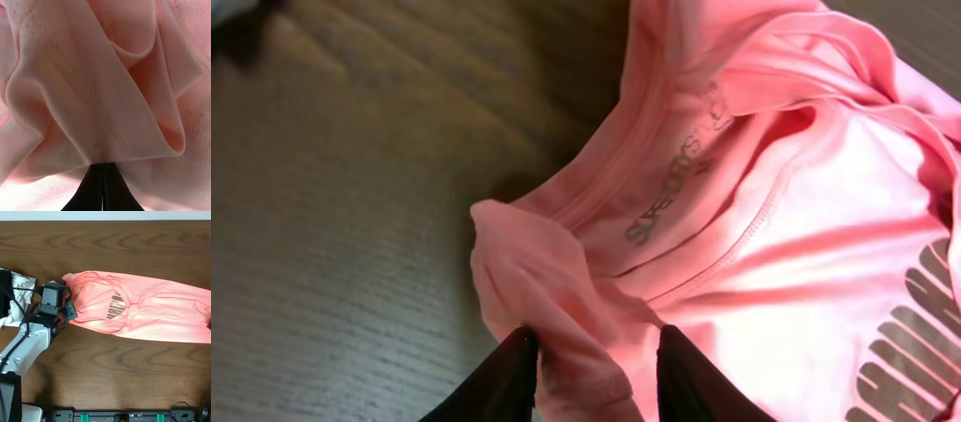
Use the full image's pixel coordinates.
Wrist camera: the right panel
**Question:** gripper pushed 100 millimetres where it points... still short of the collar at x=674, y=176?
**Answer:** no

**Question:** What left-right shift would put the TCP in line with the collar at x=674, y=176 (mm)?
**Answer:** 35 millimetres to the right

